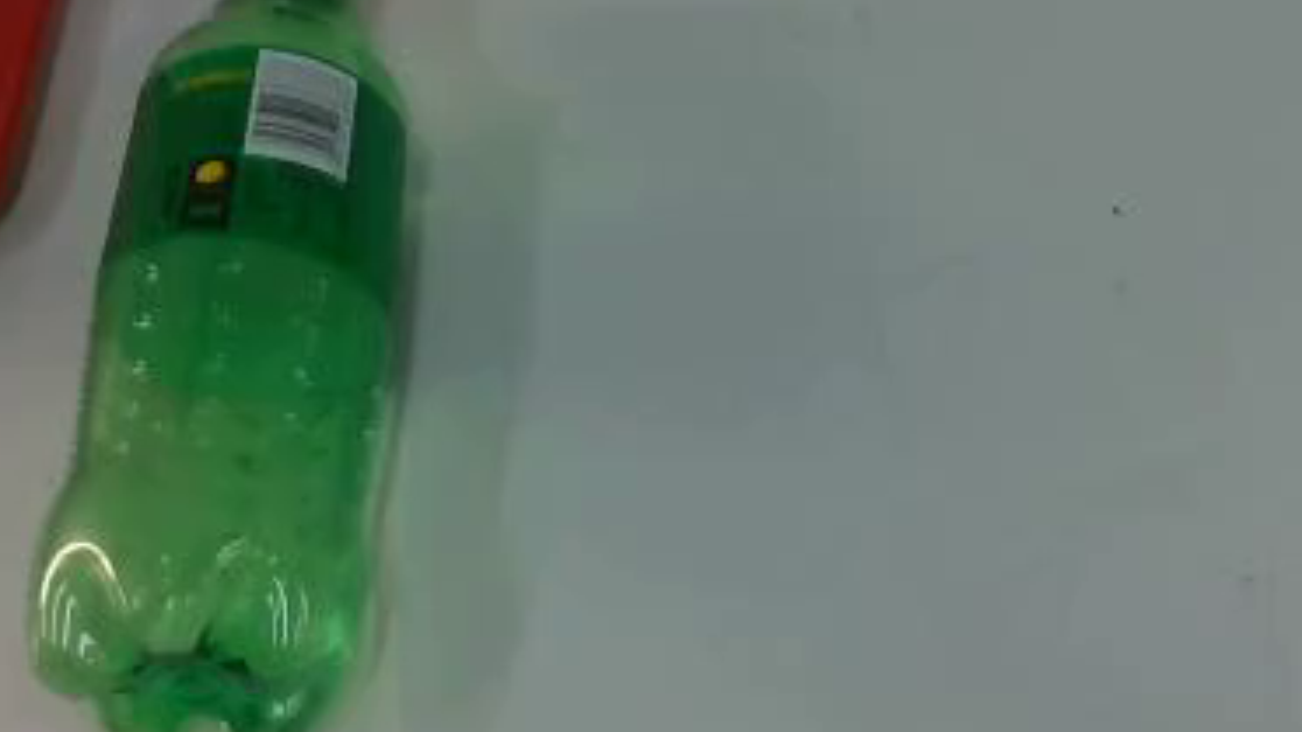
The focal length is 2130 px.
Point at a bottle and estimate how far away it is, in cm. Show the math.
Location: (211, 530)
Opposite edges: (97, 302), (393, 332)
Size in pixels = sqrt((393 - 97)^2 + (332 - 302)^2) = 298 px
Actual size ≈ 6.2 cm
Depth = focal length * actual size / size in pixels = 2130 * 6.2 / 298 = 44.3 cm
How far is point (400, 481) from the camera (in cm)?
48.8
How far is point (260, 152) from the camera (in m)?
0.476
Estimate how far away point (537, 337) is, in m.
0.515
